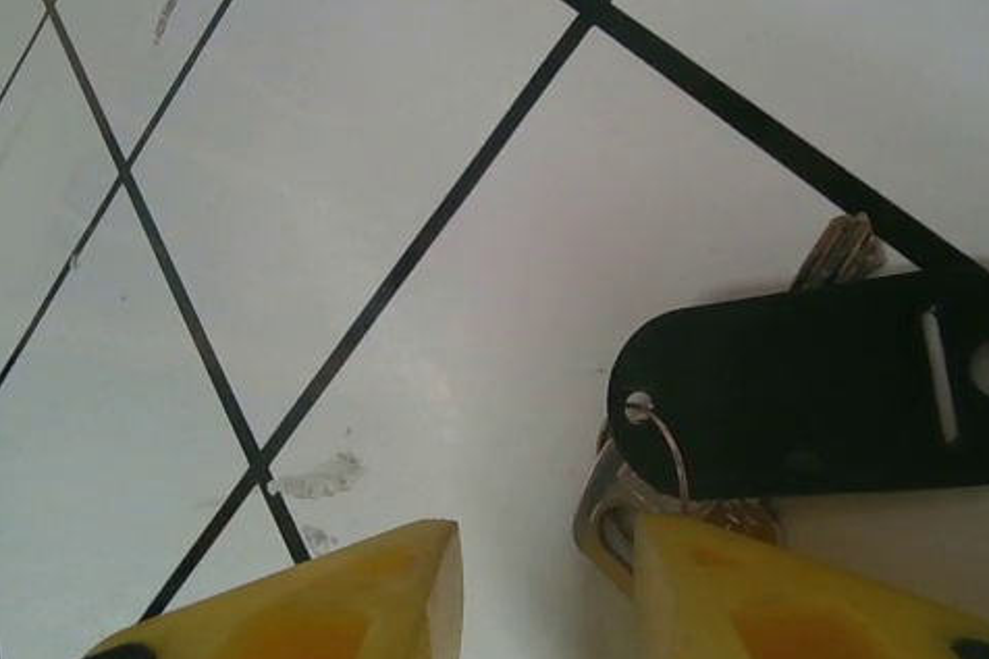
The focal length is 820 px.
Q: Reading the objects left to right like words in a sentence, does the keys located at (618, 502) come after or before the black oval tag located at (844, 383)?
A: before
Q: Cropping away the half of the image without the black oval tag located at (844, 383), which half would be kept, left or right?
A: right
